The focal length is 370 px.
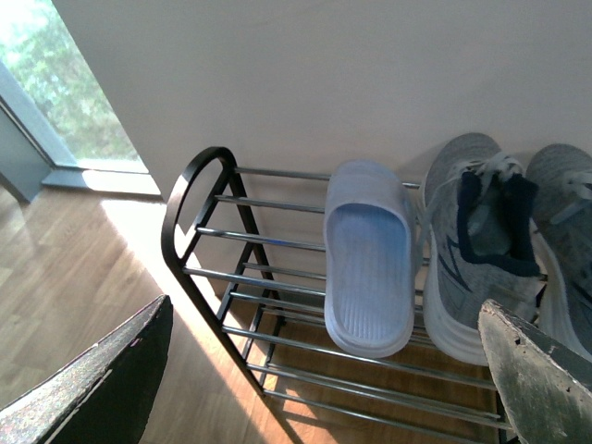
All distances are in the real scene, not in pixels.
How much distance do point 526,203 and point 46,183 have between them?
178.5 centimetres

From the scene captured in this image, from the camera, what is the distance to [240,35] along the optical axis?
416 mm

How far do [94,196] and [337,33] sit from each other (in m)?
1.38

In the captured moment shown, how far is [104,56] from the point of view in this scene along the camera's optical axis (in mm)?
487

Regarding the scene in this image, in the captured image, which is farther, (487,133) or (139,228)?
(139,228)

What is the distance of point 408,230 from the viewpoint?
14.53 inches

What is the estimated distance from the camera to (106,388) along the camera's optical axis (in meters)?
0.07

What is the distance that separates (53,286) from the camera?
1.18 meters

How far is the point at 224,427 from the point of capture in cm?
80.8

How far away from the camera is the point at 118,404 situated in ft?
0.24

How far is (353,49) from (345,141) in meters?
0.12

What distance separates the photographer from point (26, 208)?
4.820 ft

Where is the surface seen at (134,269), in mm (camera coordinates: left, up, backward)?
(520, -139, -1182)

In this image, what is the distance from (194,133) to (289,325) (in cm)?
57.0

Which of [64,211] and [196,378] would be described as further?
[64,211]

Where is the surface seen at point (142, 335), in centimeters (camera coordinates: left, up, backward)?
(3.4, -2.4, -8.0)

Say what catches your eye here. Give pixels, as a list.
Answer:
- rack (199, 177)
- shoes (476, 240)

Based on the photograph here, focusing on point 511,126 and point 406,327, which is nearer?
point 406,327
